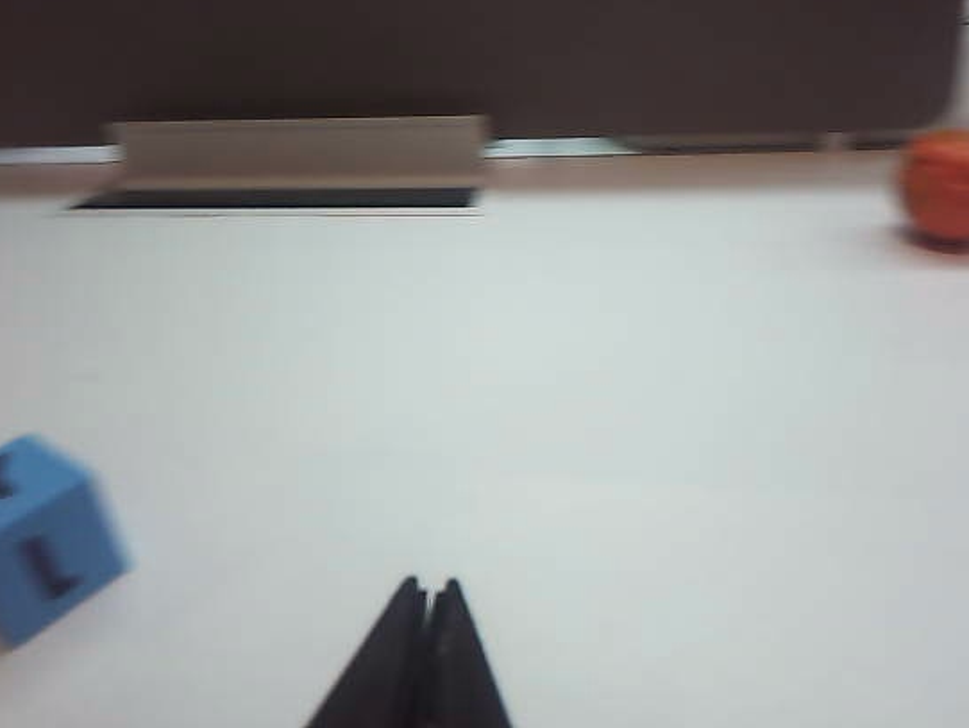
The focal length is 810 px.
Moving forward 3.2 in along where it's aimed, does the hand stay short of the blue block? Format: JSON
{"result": true}
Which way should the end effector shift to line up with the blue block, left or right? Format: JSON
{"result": "left"}
